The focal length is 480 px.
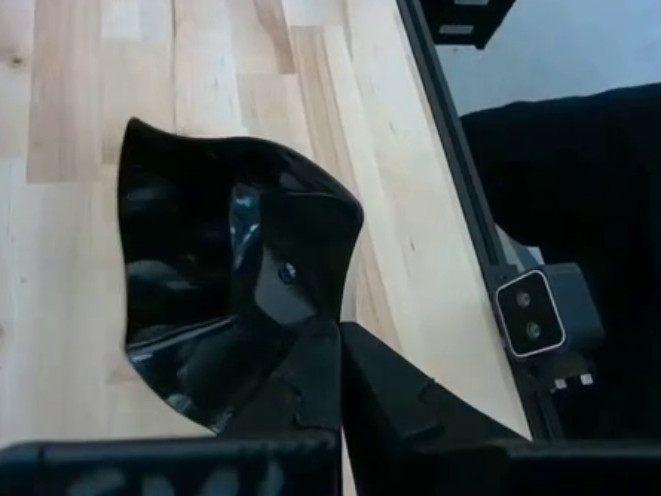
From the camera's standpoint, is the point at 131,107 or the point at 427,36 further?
the point at 427,36

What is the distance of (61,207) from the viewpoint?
0.899 ft

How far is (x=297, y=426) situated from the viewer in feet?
0.198

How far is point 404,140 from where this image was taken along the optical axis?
1.144ft

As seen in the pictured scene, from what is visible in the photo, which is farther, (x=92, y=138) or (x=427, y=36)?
(x=427, y=36)

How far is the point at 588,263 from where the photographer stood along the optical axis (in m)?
0.724

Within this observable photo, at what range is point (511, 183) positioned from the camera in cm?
71.3

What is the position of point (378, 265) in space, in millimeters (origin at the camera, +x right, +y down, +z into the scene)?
(29, 11, 306)

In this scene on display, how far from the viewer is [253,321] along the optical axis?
0.137m

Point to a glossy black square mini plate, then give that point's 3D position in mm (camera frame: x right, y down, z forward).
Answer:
[208, 253], at (-37, 2, 144)

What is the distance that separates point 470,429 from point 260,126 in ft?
0.960

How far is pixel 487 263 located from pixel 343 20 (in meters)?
0.220

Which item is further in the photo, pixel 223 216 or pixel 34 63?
pixel 34 63

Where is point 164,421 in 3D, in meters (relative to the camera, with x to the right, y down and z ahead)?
(-0.086, 0.090, 0.242)

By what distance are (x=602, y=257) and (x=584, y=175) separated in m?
0.122

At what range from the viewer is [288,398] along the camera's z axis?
0.222 ft

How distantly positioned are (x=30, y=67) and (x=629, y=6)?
7.032ft

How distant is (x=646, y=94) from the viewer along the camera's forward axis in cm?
71.5
